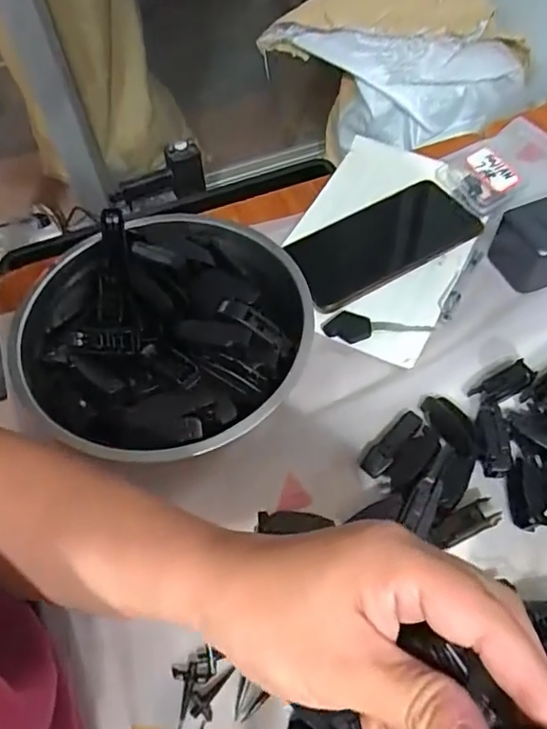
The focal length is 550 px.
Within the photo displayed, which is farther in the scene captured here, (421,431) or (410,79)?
(410,79)

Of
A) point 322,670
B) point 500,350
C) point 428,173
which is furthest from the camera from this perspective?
point 428,173

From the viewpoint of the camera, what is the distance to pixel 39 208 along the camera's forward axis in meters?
1.22

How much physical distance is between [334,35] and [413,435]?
871mm

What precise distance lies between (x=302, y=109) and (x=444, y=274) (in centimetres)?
103.4

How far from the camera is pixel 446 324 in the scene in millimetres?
430

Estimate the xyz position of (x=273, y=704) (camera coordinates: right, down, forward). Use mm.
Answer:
(0, 185, 306)

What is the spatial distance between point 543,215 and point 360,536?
1.120 feet

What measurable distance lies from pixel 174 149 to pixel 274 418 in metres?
0.87

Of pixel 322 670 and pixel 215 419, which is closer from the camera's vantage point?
pixel 322 670

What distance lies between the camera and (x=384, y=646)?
0.581 feet

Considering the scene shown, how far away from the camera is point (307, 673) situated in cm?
17.6

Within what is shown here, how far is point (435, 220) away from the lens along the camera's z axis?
0.47m

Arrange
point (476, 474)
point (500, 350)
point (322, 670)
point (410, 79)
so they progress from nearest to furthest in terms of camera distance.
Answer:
point (322, 670) → point (476, 474) → point (500, 350) → point (410, 79)

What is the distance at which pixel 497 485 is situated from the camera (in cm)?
36.9

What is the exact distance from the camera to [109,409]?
345 millimetres

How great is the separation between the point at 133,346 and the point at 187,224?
4.69 inches

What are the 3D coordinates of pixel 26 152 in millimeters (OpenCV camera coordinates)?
(-649, -555, 1423)

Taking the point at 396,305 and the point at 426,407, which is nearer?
the point at 426,407

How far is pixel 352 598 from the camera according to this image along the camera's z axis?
17.9 centimetres

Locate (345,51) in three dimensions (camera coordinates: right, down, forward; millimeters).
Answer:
(128, -557, 969)

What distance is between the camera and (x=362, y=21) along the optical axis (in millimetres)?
958

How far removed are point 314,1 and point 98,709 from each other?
1.05 metres
